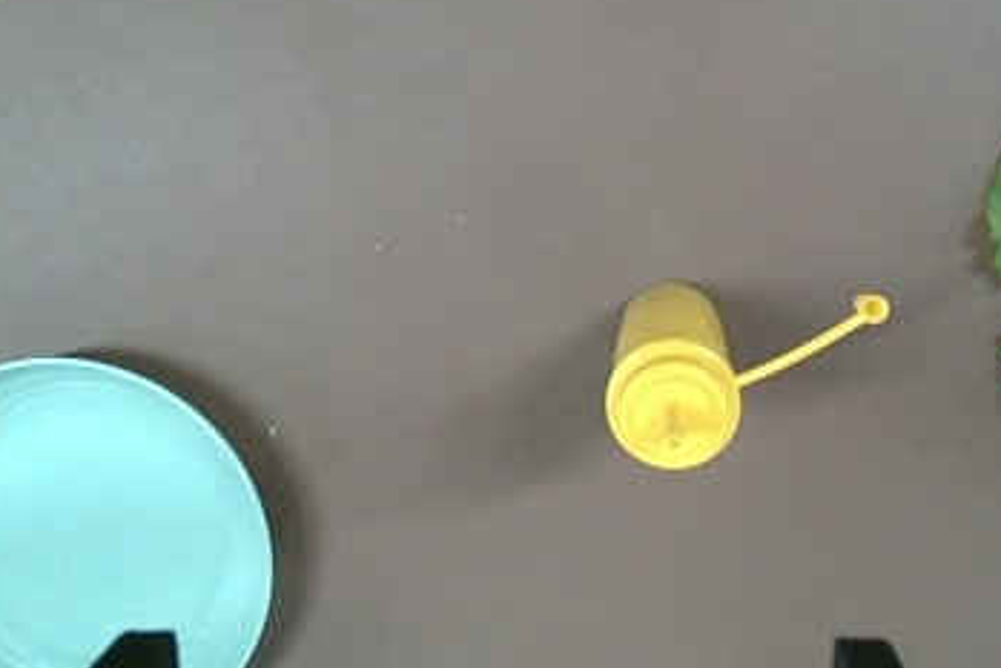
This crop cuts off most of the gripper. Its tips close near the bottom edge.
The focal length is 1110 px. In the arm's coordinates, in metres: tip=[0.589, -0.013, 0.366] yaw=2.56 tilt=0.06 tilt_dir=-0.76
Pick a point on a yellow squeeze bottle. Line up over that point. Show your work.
Yellow squeeze bottle: at (675, 385)
Where the gripper would land: (607, 304)
Gap right in the picture ~ 0.028 m
Gap up in the picture ~ -0.007 m
Picture right, in the arm's axes = (cos(yaw), sin(yaw)) = (cos(2.56), sin(2.56)) = (-0.836, 0.549)
Picture up, in the arm's axes = (-sin(yaw), cos(yaw)) = (-0.549, -0.836)
Move = gap right * picture right + gap up * picture up = 0.028 * (-0.836, 0.549) + (-0.007) * (-0.549, -0.836) = (-0.020, 0.021) m
Goal = tip + move = (0.589, -0.013) + (-0.020, 0.021) = (0.569, 0.008) m
Distance to move = sqrt((-0.020)**2 + 0.021**2) = 0.029 m
Already lined up (within 0.02 m)? 0.029 >= 0.02, so no
